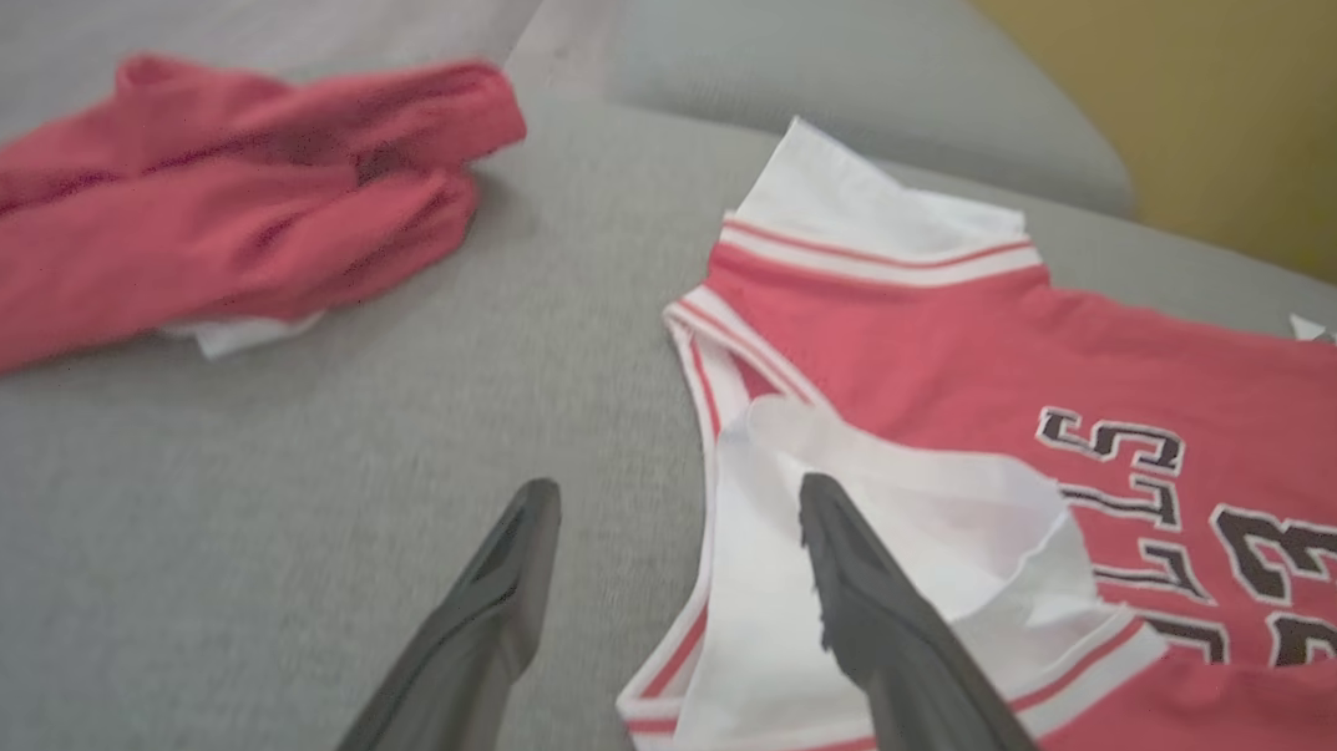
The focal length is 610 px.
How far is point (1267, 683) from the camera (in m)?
0.186
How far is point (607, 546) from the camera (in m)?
0.184
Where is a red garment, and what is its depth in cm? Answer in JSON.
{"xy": [231, 196], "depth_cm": 18.1}
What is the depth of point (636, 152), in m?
0.338
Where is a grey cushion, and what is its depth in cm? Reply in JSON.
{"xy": [851, 46], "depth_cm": 60.8}
